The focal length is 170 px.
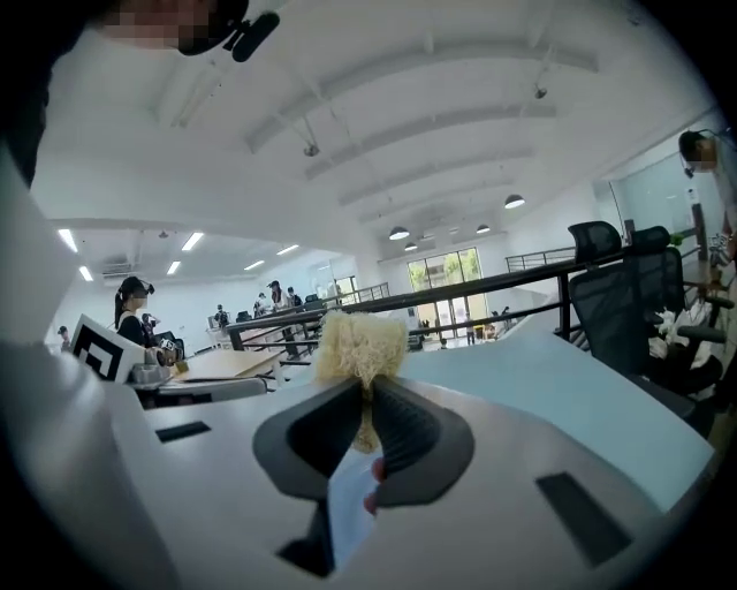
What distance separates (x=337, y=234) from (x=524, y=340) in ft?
15.15

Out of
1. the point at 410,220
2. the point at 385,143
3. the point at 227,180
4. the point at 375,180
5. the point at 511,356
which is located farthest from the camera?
the point at 410,220

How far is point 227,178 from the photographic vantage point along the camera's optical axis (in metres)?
1.68

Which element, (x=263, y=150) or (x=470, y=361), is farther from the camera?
(x=263, y=150)

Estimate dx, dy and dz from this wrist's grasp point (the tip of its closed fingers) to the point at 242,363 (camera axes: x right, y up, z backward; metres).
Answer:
(-0.928, -0.518, -0.953)

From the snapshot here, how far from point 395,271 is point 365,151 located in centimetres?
440.6

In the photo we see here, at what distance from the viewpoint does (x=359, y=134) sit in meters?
2.51

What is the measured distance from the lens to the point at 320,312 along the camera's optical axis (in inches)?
46.33

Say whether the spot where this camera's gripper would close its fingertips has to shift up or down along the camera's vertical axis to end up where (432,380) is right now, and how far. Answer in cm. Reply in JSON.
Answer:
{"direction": "down", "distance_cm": 27.0}

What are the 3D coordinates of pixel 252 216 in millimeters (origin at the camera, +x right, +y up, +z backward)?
(-1664, 1024, -2126)

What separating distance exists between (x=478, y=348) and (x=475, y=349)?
17mm

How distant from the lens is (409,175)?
3.94m

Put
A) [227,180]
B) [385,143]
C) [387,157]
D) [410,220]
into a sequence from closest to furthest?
[227,180]
[385,143]
[387,157]
[410,220]

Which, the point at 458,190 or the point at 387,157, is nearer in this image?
the point at 387,157

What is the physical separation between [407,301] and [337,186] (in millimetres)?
4080

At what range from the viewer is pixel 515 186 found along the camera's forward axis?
156.62 inches

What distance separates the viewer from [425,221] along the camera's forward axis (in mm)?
5828

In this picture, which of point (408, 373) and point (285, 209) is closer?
point (408, 373)

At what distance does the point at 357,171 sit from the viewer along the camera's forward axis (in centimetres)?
353.7

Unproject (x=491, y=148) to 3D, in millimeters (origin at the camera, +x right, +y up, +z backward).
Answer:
(2913, 3286, -2894)

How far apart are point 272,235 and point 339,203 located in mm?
2730

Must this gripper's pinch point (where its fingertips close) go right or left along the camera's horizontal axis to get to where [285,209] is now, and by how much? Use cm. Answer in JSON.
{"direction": "left", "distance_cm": 148.3}

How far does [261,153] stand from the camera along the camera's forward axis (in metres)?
2.12

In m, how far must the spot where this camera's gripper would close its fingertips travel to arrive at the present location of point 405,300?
0.88

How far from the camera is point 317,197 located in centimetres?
378.2

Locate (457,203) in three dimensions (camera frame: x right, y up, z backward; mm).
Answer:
(3086, 2873, -5217)

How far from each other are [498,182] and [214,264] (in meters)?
9.08
